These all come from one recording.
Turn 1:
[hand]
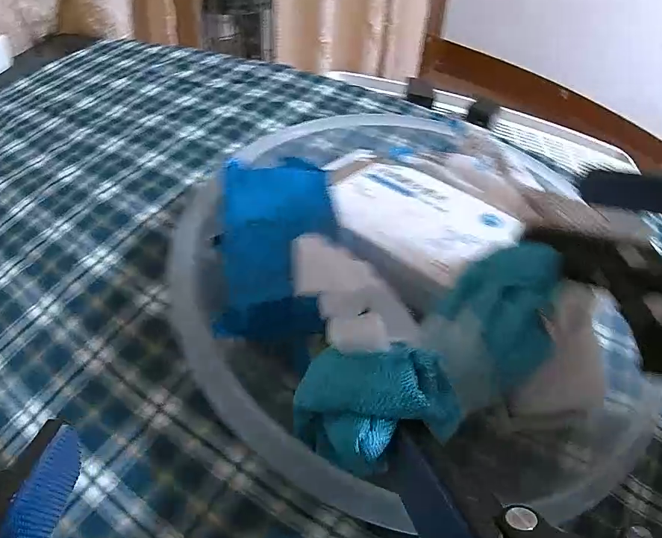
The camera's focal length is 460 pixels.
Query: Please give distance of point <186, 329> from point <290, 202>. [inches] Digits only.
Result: 2.5
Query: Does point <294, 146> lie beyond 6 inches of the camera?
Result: yes
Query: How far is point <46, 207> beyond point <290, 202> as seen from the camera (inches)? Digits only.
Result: 2.0
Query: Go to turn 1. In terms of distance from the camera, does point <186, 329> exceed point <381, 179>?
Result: no
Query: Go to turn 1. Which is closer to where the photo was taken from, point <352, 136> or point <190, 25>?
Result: point <352, 136>
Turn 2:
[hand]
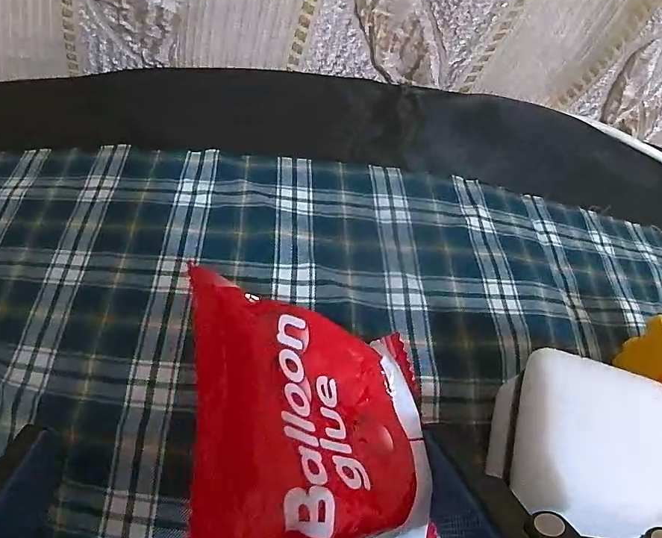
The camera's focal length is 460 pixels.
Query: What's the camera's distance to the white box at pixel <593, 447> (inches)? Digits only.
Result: 3.9
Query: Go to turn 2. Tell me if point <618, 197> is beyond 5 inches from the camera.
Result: yes
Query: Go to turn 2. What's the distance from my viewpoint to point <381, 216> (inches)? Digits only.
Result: 6.9
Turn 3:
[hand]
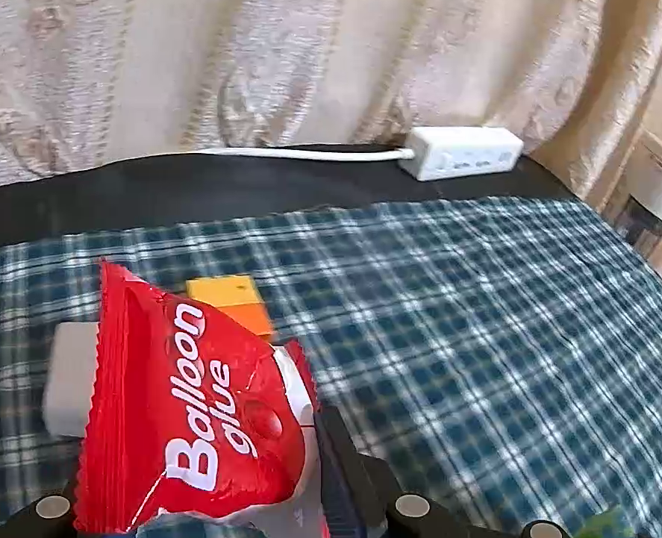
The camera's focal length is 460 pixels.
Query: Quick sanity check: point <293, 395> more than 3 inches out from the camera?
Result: yes
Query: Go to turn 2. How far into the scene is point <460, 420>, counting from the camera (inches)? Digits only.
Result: 5.1
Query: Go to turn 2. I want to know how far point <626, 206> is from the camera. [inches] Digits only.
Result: 8.9
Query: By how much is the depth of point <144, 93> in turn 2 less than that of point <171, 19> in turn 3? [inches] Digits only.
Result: 2.2
